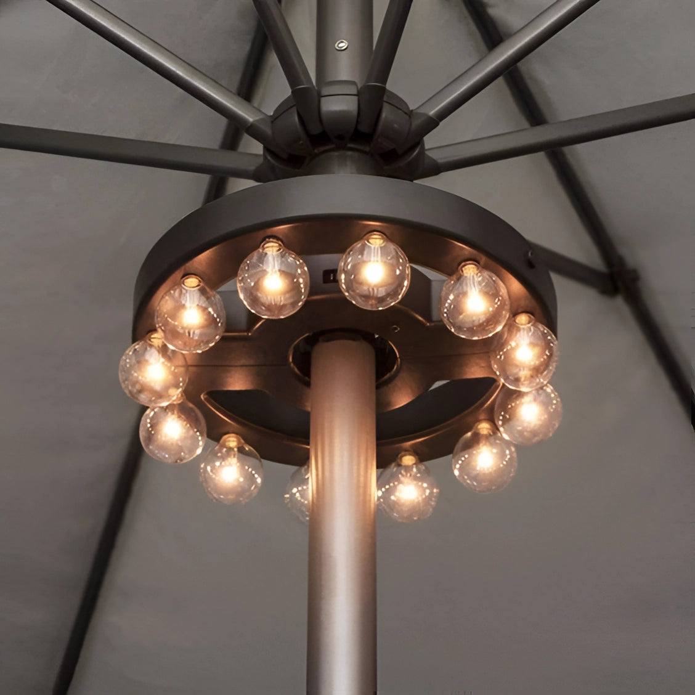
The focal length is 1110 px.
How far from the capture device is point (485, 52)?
3.21 m

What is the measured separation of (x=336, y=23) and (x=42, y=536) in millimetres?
2225

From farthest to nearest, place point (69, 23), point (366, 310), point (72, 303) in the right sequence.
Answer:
point (72, 303) → point (69, 23) → point (366, 310)

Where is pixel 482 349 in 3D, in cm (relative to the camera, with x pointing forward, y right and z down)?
(234, 28, 0)

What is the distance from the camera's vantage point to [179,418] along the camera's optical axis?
2.46 meters

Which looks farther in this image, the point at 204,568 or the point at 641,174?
the point at 204,568

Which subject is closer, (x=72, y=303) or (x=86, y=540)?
(x=72, y=303)

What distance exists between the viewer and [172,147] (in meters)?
2.38

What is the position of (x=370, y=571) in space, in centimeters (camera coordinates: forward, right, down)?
(214, 4, 43)

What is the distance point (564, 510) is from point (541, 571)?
0.26m

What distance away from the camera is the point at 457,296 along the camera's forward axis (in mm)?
2043

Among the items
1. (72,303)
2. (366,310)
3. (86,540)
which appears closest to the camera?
(366,310)

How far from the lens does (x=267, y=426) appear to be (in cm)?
267

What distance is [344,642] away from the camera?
2.04m

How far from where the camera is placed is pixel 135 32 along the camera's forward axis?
2213 mm

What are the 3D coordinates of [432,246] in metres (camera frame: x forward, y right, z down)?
(2.02, 0.15, -0.18)

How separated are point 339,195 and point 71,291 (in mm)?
1618

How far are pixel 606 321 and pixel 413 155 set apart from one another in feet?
4.87

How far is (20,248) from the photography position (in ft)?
10.5

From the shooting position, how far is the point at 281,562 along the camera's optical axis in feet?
13.1

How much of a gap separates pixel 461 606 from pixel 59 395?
1617mm

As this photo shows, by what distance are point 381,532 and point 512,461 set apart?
1.45 m
